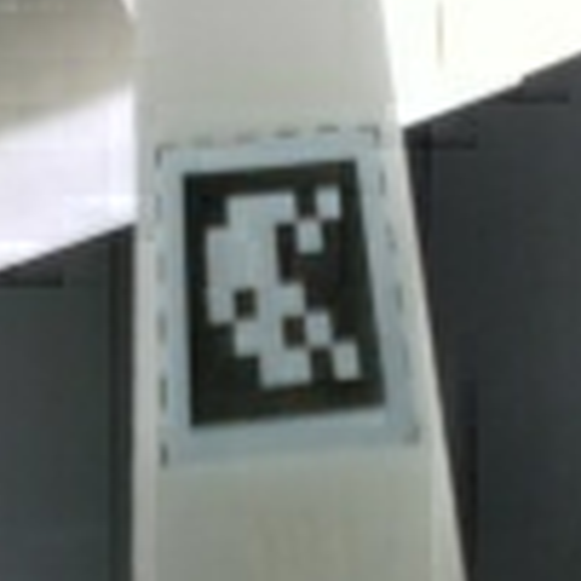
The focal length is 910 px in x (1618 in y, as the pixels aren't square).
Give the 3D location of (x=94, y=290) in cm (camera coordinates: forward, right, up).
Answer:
(25.3, -5.5, 0.0)

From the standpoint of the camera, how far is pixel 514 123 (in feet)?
0.781

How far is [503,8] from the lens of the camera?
0.184 meters

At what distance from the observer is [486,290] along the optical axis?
264mm

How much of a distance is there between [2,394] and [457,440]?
0.142m

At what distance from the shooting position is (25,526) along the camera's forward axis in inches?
11.61

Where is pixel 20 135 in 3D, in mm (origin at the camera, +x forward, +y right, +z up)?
(186, -55, 18)

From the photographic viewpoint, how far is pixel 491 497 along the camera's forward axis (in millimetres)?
307

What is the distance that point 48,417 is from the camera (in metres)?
0.274

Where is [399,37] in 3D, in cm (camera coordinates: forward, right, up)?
(18.5, 2.2, 2.8)

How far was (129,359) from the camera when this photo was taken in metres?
0.267

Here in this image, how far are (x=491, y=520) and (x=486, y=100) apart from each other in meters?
0.109

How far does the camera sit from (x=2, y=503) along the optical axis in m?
0.289

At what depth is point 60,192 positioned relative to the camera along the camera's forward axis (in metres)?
0.191

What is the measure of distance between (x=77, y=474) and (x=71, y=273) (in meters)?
0.052
